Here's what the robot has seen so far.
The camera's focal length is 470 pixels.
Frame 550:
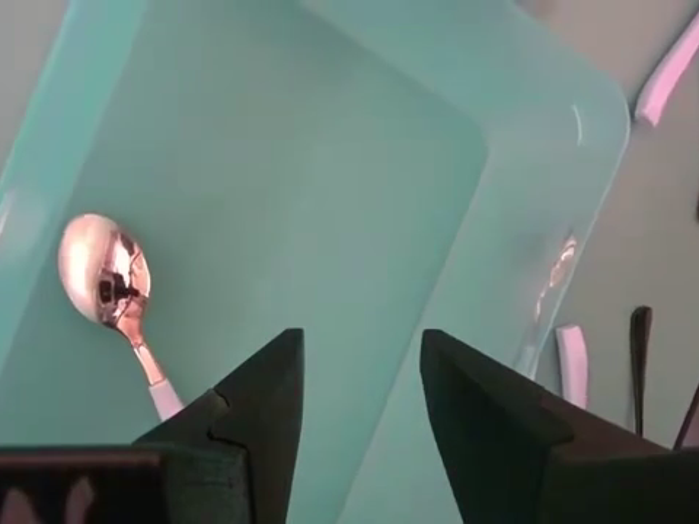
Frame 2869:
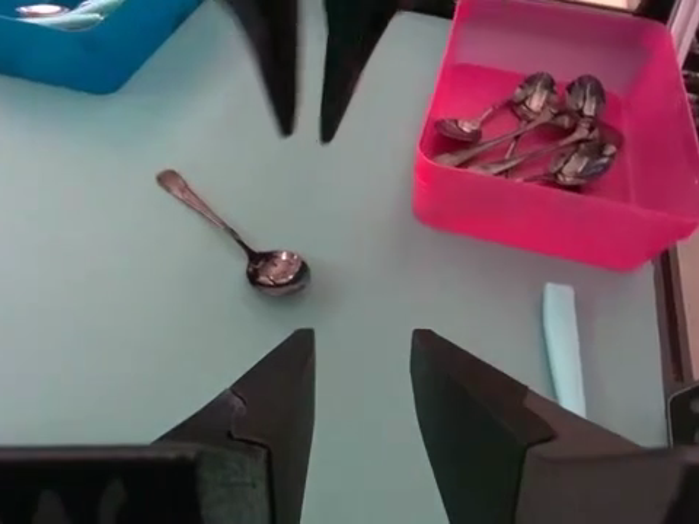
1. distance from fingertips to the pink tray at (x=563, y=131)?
Approx. 39.9 cm.
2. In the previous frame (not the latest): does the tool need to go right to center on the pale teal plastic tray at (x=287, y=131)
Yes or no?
No.
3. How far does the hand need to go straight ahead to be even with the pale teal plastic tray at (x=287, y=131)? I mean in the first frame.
Approx. 10.8 cm.
